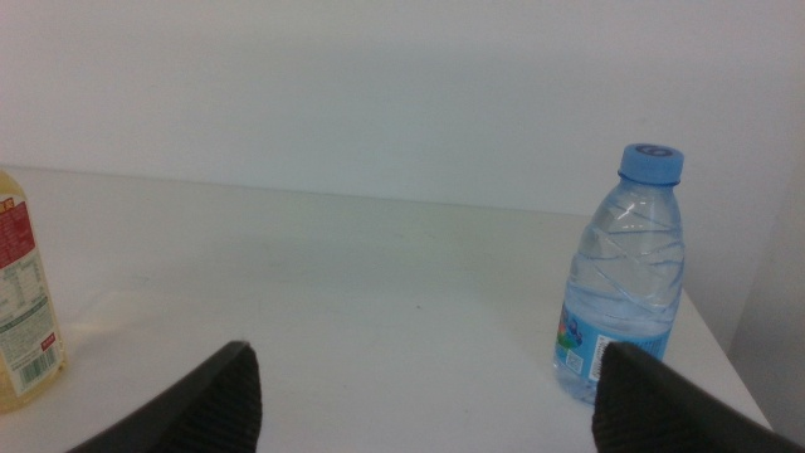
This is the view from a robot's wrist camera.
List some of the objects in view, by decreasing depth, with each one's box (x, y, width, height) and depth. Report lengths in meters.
1. beige sauce bottle: [0, 170, 67, 243], 0.336 m
2. blue plastic water bottle: [553, 143, 131, 261], 0.319 m

